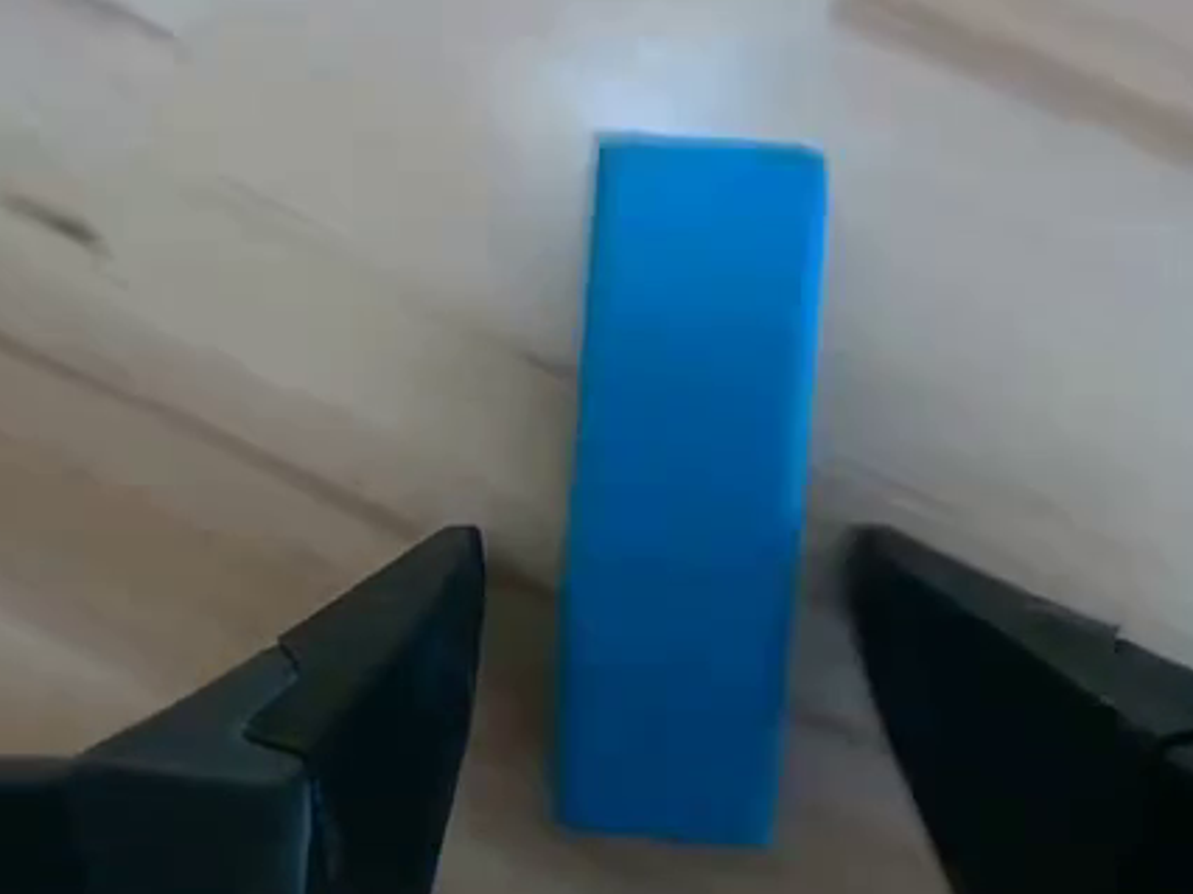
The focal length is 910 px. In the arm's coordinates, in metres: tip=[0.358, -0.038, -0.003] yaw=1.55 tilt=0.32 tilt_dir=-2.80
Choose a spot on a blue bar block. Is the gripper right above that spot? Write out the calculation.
Blue bar block: at (690, 466)
Where the gripper would land: (676, 566)
Error right in the picture ≈ 0.002 m
Error up in the picture ≈ 0.013 m
Picture right, in the arm's axes = (cos(yaw), sin(yaw)) = (cos(1.55), sin(1.55)) = (0.021, 1.000)
Picture up, in the arm's axes = (-sin(yaw), cos(yaw)) = (-1.000, 0.021)
Move = error right * picture right + error up * picture up = 0.002 * (0.021, 1.000) + 0.013 * (-1.000, 0.021) = (-0.013, 0.002) m
New position = tip + move = (0.358, -0.038) + (-0.013, 0.002) = (0.345, -0.036) m
Length of the move = sqrt((-0.013)^2 + 0.002^2) = 0.013 m
Lined up (within 0.02 m)? 0.013 < 0.02, so yes
